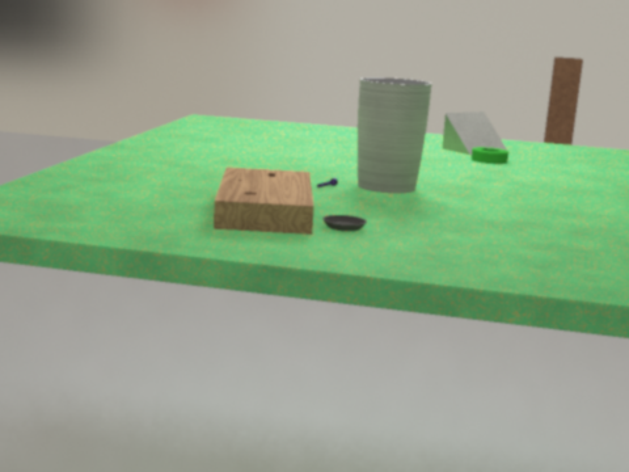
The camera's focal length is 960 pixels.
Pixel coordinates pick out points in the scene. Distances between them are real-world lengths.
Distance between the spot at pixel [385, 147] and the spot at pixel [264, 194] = 265mm
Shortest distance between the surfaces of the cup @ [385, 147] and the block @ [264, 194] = 100mm
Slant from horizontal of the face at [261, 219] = 90 deg
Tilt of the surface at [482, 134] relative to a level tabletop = 43 deg
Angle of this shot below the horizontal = 14 deg
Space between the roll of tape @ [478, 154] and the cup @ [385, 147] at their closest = 277mm
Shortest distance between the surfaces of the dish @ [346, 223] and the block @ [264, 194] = 12mm
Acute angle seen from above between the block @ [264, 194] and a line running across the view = 88 deg
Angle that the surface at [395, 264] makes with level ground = 0 deg
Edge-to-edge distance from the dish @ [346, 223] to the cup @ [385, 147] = 201mm
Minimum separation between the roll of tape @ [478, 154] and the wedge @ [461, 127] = 28mm
